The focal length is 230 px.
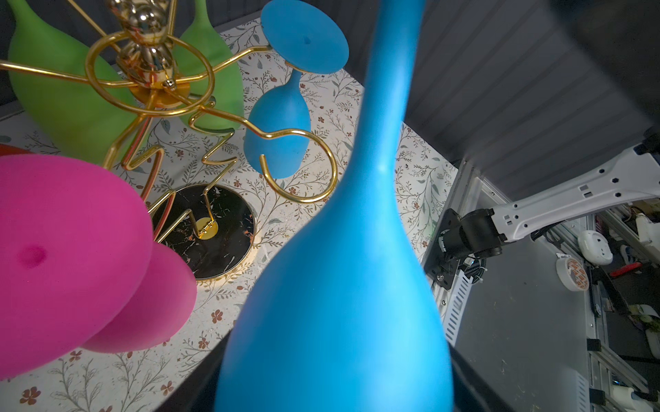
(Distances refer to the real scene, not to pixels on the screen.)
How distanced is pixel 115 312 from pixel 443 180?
701 millimetres

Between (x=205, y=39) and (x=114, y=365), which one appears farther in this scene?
(x=114, y=365)

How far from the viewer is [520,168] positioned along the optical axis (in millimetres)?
658

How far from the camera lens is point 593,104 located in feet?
1.64

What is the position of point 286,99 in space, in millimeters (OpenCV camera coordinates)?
(-46, -106, 245)

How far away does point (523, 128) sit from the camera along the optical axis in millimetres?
595

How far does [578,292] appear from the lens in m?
0.68

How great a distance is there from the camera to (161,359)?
314 millimetres

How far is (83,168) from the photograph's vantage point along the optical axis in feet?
0.33

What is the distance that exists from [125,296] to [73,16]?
0.55 m

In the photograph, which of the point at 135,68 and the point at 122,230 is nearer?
the point at 122,230

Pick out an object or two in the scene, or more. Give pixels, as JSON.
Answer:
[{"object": "pink glass", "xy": [71, 250]}, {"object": "empty gold ring", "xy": [303, 200]}]

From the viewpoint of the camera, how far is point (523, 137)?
1.994 feet

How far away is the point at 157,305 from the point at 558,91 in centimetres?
78.6

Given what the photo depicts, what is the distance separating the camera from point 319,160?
532 mm

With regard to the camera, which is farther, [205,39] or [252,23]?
[252,23]

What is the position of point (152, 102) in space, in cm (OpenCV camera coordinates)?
(-11.4, -6.2, 14.7)

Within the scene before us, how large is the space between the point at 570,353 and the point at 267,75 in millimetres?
1003
